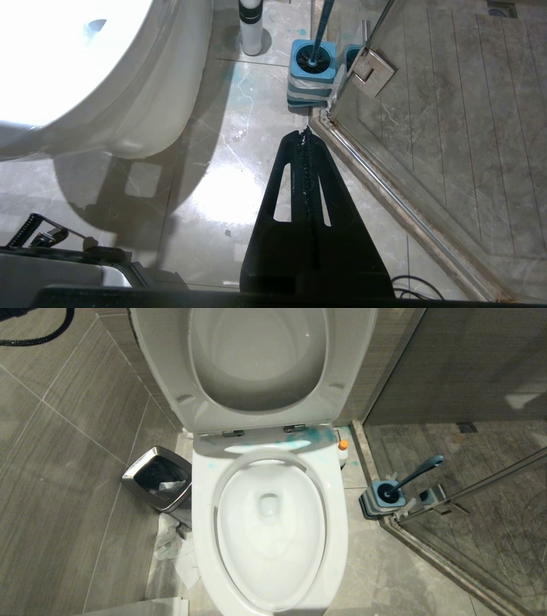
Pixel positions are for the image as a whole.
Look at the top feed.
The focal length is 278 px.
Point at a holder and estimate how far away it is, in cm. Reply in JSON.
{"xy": [311, 64], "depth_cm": 60.3}
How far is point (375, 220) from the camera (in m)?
0.661
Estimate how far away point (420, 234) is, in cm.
62.5
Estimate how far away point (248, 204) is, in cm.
66.6
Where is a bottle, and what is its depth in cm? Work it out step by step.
Location: (250, 26)
Endpoints: (240, 28), (262, 28)
Size in pixels = 262 - 240 = 22 px
True size: about 5.9 cm
Distance = focal length * true size / size in pixels = 278 * 5.9 / 22 = 74.6 cm
